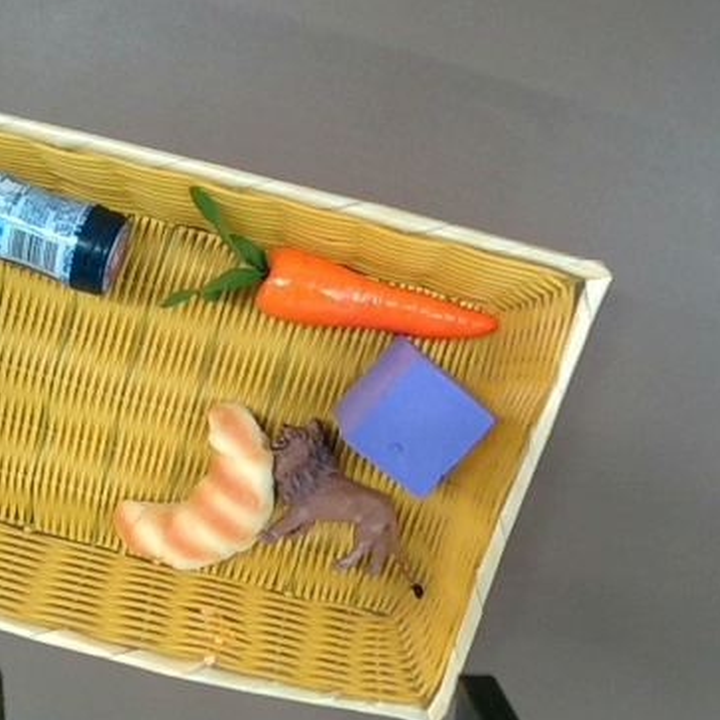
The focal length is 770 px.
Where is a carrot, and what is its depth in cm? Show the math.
Location: (304, 288)
Edges: (243, 261), (497, 323)
Apparent size = √((497 − 243)² + (323 − 261)²) = 261 px
Real size ≈ 15.2 cm
Depth = focal length × real size ÷ apparent size = 770 × 15.2 ÷ 261 = 44.8 cm
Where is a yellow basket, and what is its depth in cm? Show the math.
Location: (12, 403)
Edges: (121, 662), (242, 173)
Apparent size = √((242 − 121)² + (662 − 173)²) = 504 px
Real size ≈ 28.8 cm
Depth = focal length × real size ÷ apparent size = 770 × 28.8 ÷ 504 = 44.0 cm
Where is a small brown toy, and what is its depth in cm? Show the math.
Location: (312, 486)
Edges: (277, 489), (391, 502)
Apparent size = √((391 − 277)² + (502 − 489)²) = 115 px
Real size ≈ 7.1 cm
Depth = focal length × real size ÷ apparent size = 770 × 7.1 ÷ 115 = 47.5 cm
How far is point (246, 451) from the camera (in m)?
0.46
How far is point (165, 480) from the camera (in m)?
0.49
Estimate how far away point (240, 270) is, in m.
0.44
